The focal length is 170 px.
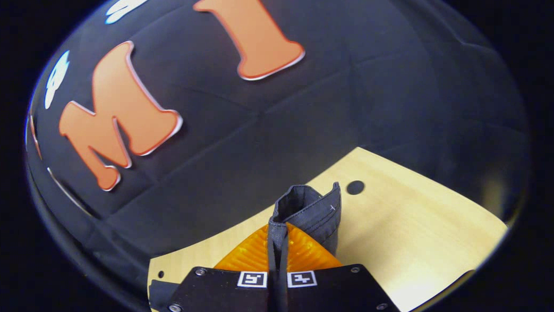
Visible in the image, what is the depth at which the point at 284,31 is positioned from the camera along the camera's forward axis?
250 mm

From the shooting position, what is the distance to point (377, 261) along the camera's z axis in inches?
7.98

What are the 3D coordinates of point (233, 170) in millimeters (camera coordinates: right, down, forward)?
(-101, 39, 386)

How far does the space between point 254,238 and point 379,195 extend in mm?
331

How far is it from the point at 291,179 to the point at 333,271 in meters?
0.400

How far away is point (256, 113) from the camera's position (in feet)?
1.098

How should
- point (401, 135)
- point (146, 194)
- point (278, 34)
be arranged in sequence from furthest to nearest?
point (401, 135), point (146, 194), point (278, 34)

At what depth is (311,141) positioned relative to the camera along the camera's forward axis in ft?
1.377

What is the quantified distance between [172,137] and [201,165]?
0.096 meters

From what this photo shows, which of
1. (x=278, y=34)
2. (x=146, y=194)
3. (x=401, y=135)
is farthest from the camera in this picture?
(x=401, y=135)

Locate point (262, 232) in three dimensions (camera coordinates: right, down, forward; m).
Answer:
(-0.012, 0.070, 0.124)

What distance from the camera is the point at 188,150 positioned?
12.58 inches

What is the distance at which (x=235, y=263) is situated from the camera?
8.0cm

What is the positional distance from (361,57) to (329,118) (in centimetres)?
21.3

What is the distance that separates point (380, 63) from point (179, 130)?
1.738 ft

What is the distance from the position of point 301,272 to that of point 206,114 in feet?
1.036

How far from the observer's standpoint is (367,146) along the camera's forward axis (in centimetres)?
50.0

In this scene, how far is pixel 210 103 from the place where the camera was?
289 millimetres

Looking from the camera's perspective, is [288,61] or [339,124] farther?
[339,124]

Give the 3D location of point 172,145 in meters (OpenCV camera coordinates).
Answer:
(-0.212, -0.023, 0.301)

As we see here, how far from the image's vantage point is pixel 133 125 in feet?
0.797

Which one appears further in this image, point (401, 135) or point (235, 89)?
point (401, 135)
